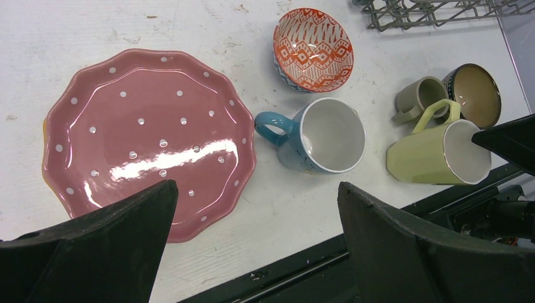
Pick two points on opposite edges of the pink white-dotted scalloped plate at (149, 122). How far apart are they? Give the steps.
True size ≈ 19.7 cm
Edge pixels: (48, 115), (254, 166)
Size in the image = √((254 - 48)² + (166 - 115)²) = 212 px
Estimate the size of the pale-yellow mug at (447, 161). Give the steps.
True size ≈ 10.8 cm
Edge pixels: (414, 128), (469, 183)
Size in the image = √((469 - 414)² + (183 - 128)²) = 78 px
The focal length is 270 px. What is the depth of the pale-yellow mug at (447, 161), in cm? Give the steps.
Distance = focal length · true size / size in the image = 270 · 10.8 / 78 = 37.4 cm
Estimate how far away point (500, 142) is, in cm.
31.7
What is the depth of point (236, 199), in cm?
28.2
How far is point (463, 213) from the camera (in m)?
0.47
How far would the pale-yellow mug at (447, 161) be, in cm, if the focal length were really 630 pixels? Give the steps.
Distance = focal length · true size / size in the image = 630 · 10.8 / 78 = 87.2 cm
